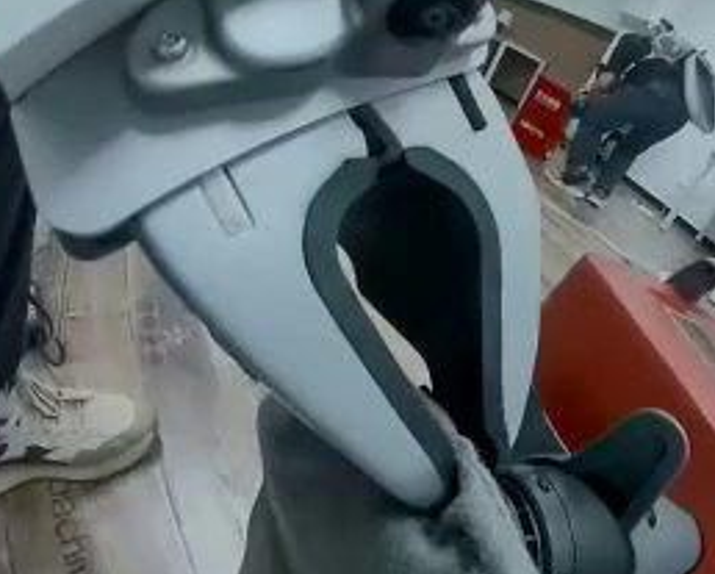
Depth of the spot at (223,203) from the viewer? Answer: 4.4 inches.
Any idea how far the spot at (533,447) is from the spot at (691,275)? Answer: 6.5 inches.
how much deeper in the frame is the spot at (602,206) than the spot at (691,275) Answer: 92.2 inches.
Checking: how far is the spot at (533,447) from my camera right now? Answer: 6.9 inches.
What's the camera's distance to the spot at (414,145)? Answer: 4.9 inches.
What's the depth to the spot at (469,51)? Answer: 4.9 inches.
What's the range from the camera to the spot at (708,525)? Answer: 4.4 inches.
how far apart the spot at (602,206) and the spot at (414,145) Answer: 116.5 inches.
